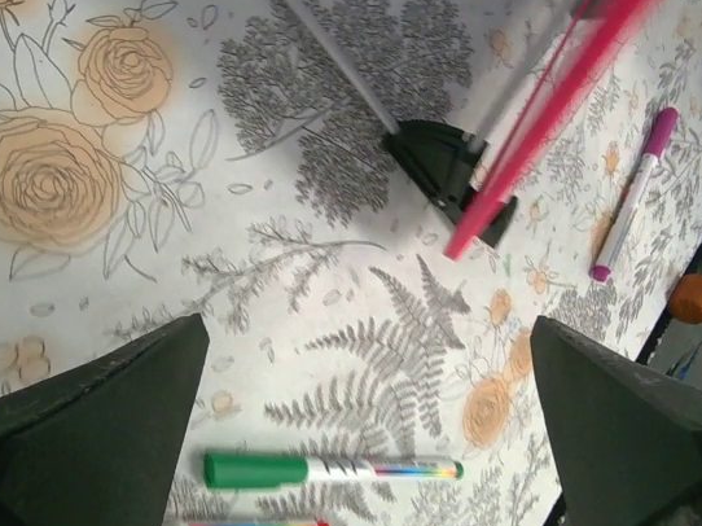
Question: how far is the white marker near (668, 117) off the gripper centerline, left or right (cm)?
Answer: Roughly 21.1 cm to the right for the white marker near (668, 117).

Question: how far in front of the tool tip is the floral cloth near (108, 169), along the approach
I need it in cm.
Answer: The floral cloth near (108, 169) is 4.7 cm ahead.

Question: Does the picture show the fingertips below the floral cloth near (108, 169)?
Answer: Yes.

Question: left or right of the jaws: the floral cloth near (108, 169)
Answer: That's left.

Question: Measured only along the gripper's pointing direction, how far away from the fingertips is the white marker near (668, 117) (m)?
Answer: It's 0.246 m.

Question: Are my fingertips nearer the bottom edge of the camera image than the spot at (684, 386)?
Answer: No.

